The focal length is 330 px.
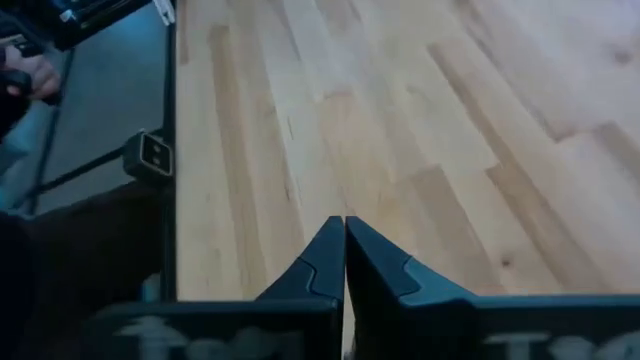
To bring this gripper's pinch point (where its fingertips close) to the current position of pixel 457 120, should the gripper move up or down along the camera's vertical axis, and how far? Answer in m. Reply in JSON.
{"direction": "up", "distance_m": 0.072}

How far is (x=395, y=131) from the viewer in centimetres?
31.6

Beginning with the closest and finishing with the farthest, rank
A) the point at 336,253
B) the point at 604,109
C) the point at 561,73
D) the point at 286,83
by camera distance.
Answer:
the point at 336,253 → the point at 604,109 → the point at 561,73 → the point at 286,83

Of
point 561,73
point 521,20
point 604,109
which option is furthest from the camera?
point 521,20

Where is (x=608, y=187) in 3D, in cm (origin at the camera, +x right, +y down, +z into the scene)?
(21.2, 0.7, 23.5)

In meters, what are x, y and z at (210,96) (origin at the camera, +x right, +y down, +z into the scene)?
(-0.143, -0.109, 0.433)

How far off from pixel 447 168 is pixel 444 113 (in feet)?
0.190

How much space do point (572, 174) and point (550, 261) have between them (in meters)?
0.071

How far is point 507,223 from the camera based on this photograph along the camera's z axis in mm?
248

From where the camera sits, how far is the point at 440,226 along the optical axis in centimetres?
26.3

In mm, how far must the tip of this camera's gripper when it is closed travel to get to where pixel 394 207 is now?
183

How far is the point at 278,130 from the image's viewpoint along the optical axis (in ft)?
1.203

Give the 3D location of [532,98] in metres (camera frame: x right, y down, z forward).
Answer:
(0.189, -0.070, 0.284)

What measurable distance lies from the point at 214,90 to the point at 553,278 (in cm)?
41.3

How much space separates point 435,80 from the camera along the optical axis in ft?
1.068

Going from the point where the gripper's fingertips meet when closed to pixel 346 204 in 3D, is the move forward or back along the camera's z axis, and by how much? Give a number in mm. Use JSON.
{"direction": "forward", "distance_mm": 191}

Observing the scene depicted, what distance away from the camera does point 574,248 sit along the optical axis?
0.742 feet

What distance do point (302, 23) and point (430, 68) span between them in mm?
194

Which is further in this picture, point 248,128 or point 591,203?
point 248,128

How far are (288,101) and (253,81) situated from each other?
6.9 cm

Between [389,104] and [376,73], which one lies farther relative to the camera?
[376,73]

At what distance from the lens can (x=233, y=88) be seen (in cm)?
42.4

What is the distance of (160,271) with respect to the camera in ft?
1.116

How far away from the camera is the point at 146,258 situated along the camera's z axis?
1.187 ft

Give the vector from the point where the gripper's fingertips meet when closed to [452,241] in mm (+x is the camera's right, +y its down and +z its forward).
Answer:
(95, 31, 146)

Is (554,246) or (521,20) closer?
(554,246)

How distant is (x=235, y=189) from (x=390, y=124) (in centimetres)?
17.5
